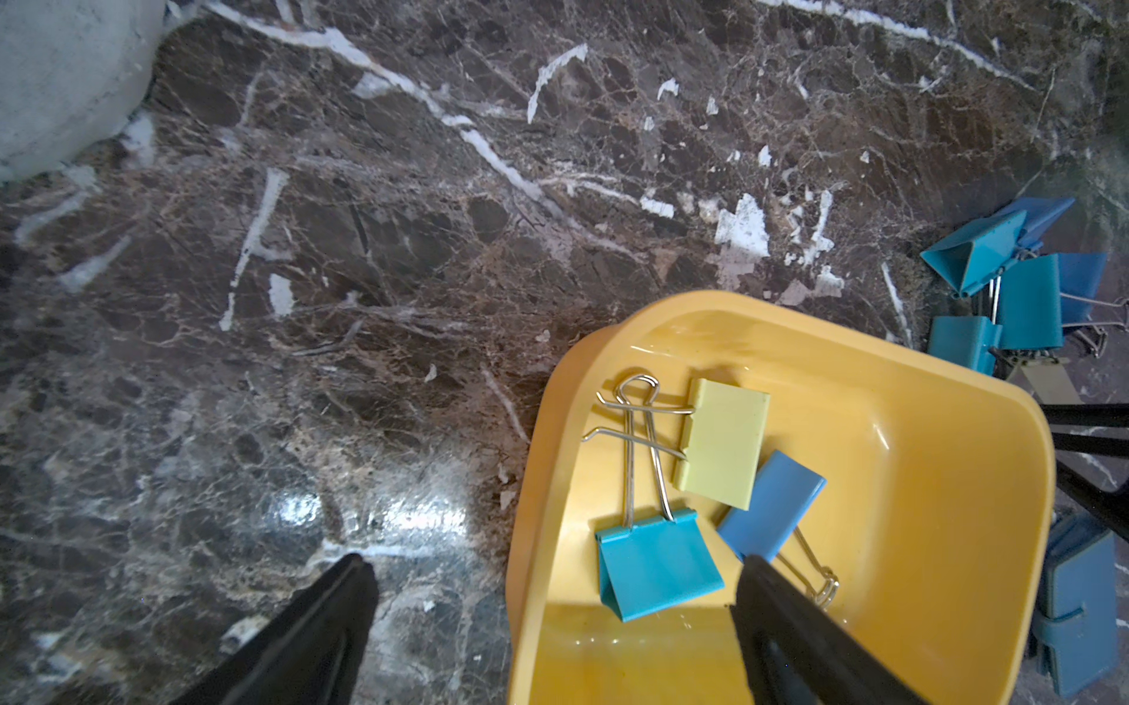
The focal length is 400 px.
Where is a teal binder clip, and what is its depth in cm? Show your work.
Pixel: (970, 255)
Edges: (966, 224), (998, 273)
Span in the image = √((998 - 966)² + (273 - 224)²) = 59 px
Real span ≈ 3.2 cm
Depth = focal length × real span / span in the image = 400 × 3.2 / 59 = 21.7 cm
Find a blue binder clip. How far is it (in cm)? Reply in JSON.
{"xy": [754, 530], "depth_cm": 18.6}
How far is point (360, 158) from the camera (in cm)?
14.5
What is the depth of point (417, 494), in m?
0.158
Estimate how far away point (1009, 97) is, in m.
0.253
